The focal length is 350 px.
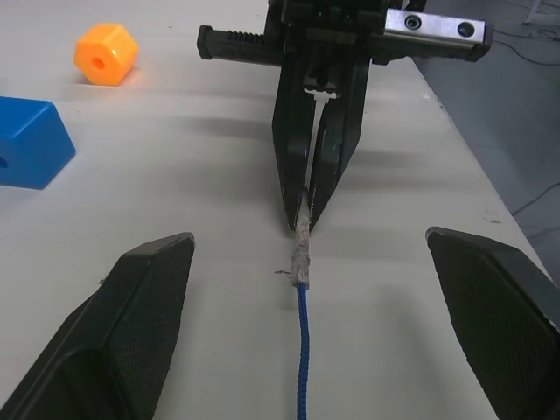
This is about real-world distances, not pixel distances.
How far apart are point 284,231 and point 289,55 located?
0.236 ft

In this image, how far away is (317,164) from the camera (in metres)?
0.131

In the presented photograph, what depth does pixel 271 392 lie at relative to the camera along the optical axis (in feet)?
0.320

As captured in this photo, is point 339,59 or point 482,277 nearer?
point 482,277

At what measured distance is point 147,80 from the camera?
23.1 centimetres

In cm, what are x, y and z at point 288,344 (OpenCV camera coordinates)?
(0.3, 4.3, 10.7)

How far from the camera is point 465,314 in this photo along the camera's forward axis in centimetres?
8.1

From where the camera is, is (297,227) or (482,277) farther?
(297,227)

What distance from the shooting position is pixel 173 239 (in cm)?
9.2

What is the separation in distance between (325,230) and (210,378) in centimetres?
6.9

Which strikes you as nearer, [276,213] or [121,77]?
[276,213]

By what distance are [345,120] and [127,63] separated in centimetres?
16.3

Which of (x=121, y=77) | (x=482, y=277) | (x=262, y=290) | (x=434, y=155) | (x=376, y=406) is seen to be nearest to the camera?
(x=482, y=277)

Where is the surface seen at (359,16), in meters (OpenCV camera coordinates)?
(0.028, -0.067, 0.120)

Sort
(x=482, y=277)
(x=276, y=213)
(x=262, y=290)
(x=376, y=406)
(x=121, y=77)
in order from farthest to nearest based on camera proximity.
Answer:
(x=121, y=77)
(x=276, y=213)
(x=262, y=290)
(x=376, y=406)
(x=482, y=277)

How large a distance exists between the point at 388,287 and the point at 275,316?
0.137 ft

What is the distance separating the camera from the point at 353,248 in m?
0.134

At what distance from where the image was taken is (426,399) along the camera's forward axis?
9.4 cm

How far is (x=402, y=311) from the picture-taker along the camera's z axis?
0.116m

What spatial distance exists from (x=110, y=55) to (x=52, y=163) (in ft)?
0.297

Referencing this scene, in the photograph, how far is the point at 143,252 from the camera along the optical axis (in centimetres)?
7.7

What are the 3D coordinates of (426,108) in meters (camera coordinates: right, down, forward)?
(0.094, -0.064, 0.219)
